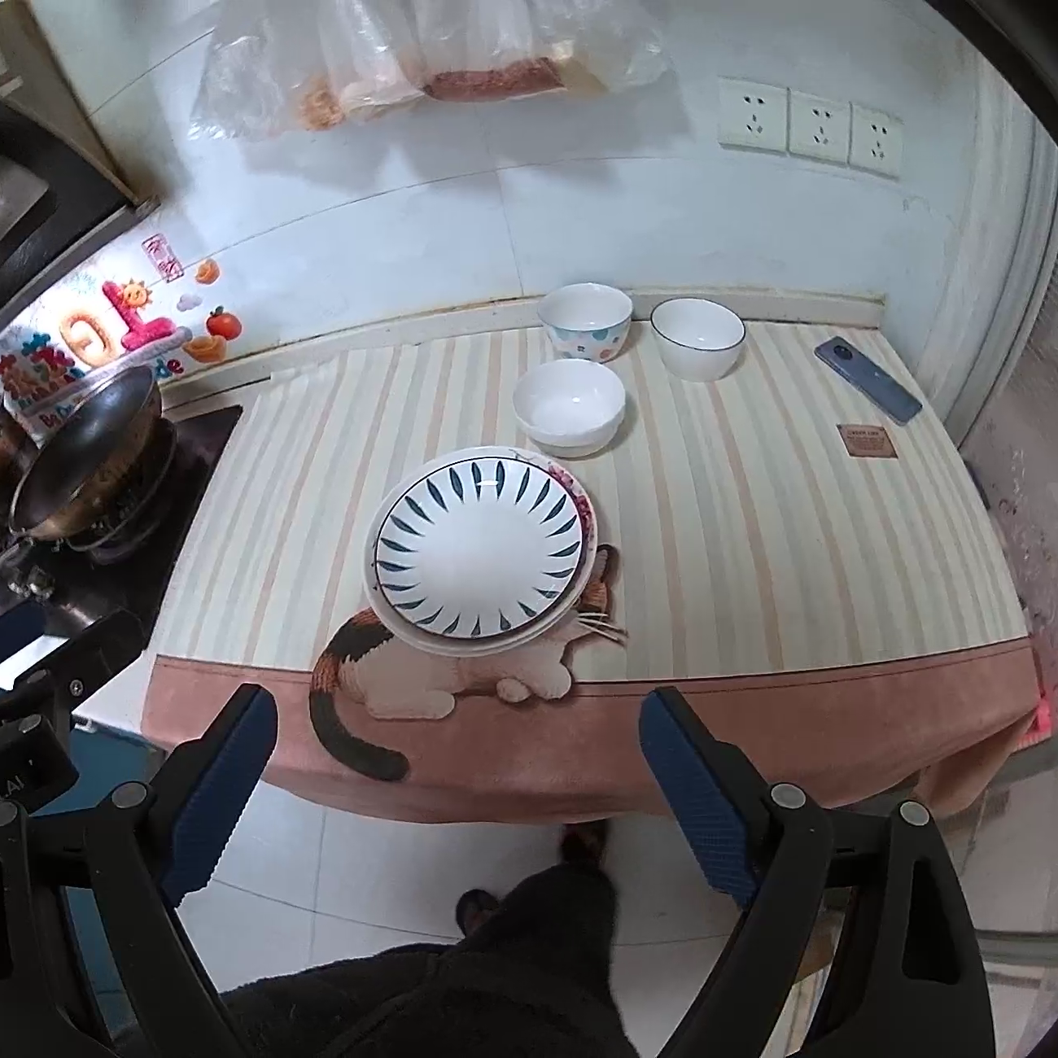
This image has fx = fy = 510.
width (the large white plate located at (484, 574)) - 196 millimeters
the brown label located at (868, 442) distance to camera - 403 millimeters
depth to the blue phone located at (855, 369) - 446 millimeters
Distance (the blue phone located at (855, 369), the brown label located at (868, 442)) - 123 millimeters
